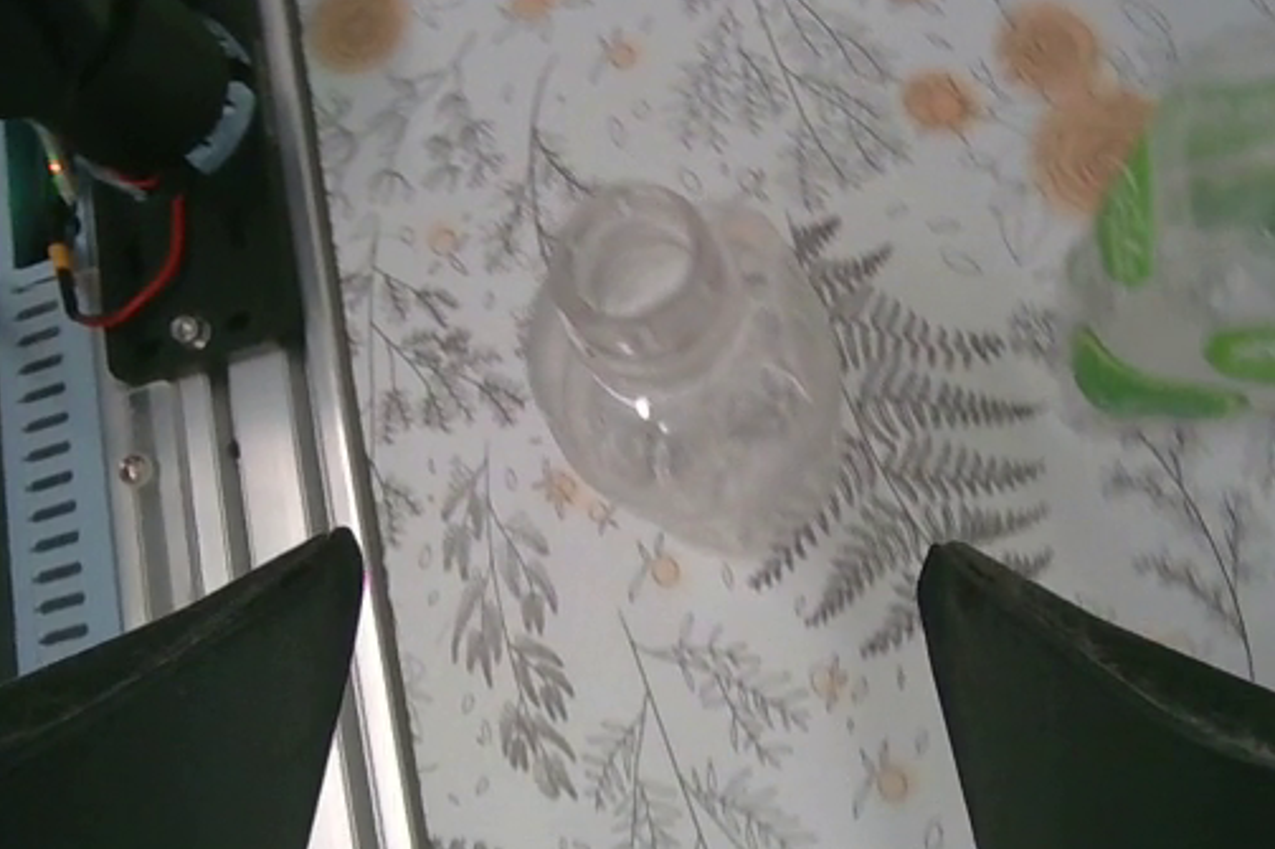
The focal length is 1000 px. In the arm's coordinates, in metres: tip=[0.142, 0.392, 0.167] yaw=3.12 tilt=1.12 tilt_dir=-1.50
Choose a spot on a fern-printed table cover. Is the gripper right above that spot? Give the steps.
Fern-printed table cover: at (903, 39)
Spot straight below the gripper: (738, 624)
Offset right in the picture ≈ 0.058 m
Offset up in the picture ≈ 0.188 m
Picture right, in the arm's axes = (cos(yaw), sin(yaw)) = (cos(3.12), sin(3.12)) = (-1.000, 0.022)
Picture up, in the arm's axes = (-sin(yaw), cos(yaw)) = (-0.022, -1.000)
Move = offset right × picture right + offset up × picture up = 0.058 × (-1.000, 0.022) + 0.188 × (-0.022, -1.000) = (-0.062, -0.187) m
New position = tip + move = (0.142, 0.392) + (-0.062, -0.187) = (0.080, 0.205) m
Length of the move = √((-0.062)² + (-0.187)²) = 0.197 m
Lined up (within 0.02 m)? 0.197 ≥ 0.02, so no
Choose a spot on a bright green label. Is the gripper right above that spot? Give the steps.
Bright green label: at (1258, 351)
Spot straight below the gripper: (738, 624)
Offset right in the picture ≈ 0.118 m
Offset up in the picture ≈ 0.050 m
Picture right, in the arm's axes = (cos(yaw), sin(yaw)) = (cos(3.12), sin(3.12)) = (-1.000, 0.022)
Picture up, in the arm's axes = (-sin(yaw), cos(yaw)) = (-0.022, -1.000)
Move = offset right × picture right + offset up × picture up = 0.118 × (-1.000, 0.022) + 0.050 × (-0.022, -1.000) = (-0.119, -0.047) m
New position = tip + move = (0.142, 0.392) + (-0.119, -0.047) = (0.023, 0.345) m
Length of the move = √((-0.119)² + (-0.047)²) = 0.128 m
Lined up (within 0.02 m)? 0.128 ≥ 0.02, so no
